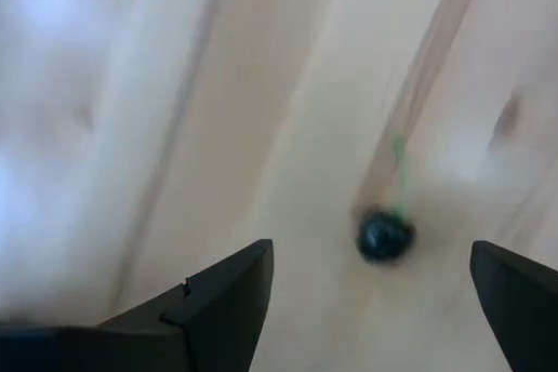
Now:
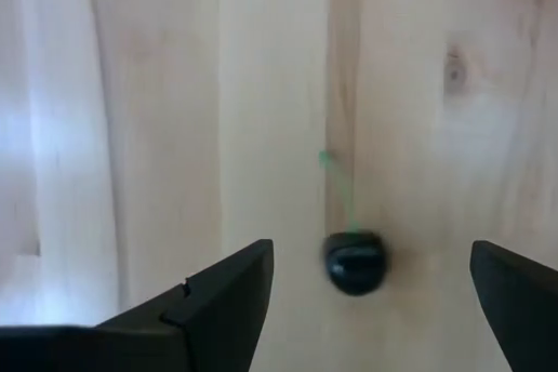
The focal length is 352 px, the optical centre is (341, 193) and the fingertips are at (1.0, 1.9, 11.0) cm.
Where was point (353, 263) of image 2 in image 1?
[383, 237]
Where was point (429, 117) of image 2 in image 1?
[476, 147]
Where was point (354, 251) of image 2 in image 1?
[387, 227]
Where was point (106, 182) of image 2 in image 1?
[172, 100]
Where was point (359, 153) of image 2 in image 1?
[407, 153]
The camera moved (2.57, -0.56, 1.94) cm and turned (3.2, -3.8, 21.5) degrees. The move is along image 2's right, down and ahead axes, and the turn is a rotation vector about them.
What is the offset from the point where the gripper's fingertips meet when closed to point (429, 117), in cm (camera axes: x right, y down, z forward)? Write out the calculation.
Match in image 1: (476, 147)
Lens distortion: small
Without the rotation = (476, 147) rotated by (-3.2, 3.8, -21.5) degrees = (478, 114)
Disparity in x = 478 - 429 = 49 px
Pixels from centre = 478 - 341 = 137 px
Depth = (focal length * move right - pixels from centre * move ahead) / disparity = (352 * 2.57 - 137 * 1.94) / 49 = (904.64 - 265.78) / 49 = 638.86 / 49 = 13.0 cm
Right of the camera = (x - centre x) * depth / focal length = (429 - 341) * 13.0 / 352 = 3.2 cm
Down from the camera = (y - centre y) * depth / focal length = (117 - 193) * 13.0 / 352 = -2.8 cm
From the fingertips = (right, down, depth) - fingertips = (3.2, -2.8, 13.0) - (1.0, 1.9, 11.0) = (2.2, -4.7, 2.0) cm
Is that point where the fingertips would close? no
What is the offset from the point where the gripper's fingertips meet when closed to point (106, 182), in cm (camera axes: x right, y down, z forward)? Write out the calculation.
Match in image 1: (172, 100)
Lens distortion: small
Without the rotation = (172, 100) rotated by (-3.2, 3.8, -21.5) degrees = (183, 184)
Disparity in x = 183 - 106 = 77 px
Pixels from centre = 183 - 341 = -158 px
Depth = (focal length * move right - pixels from centre * move ahead) / disparity = (352 * 2.57 - (-158) * 1.94) / 77 = (904.64 - (-306.52)) / 77 = 1211.16 / 77 = 15.7 cm
Right of the camera = (x - centre x) * depth / focal length = (106 - 341) * 15.7 / 352 = -10.5 cm
Down from the camera = (y - centre y) * depth / focal length = (182 - 193) * 15.7 / 352 = -0.5 cm
From the fingertips = (right, down, depth) - fingertips = (-10.5, -0.5, 15.7) - (1.0, 1.9, 11.0) = (-11.5, -2.4, 4.7) cm
Is that point where the fingertips would close? no
